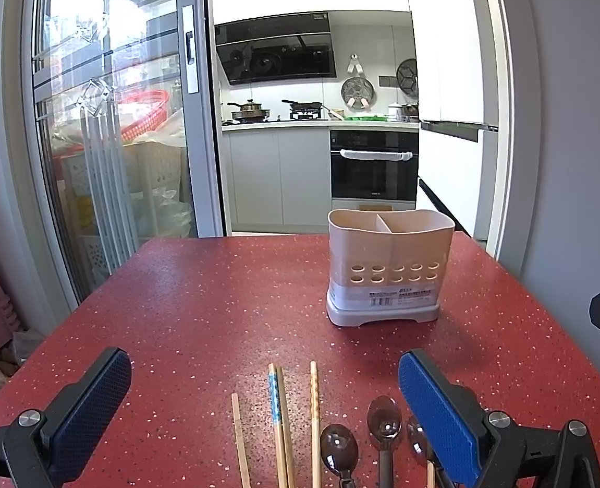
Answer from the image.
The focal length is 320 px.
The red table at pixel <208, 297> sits 18.7 inches from the camera.
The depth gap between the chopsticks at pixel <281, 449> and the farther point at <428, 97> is 37.3 inches.
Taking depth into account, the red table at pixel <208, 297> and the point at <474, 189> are 26.5 inches apart.
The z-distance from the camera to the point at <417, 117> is 80.8 inches.
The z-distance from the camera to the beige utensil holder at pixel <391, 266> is 14.6 inches.
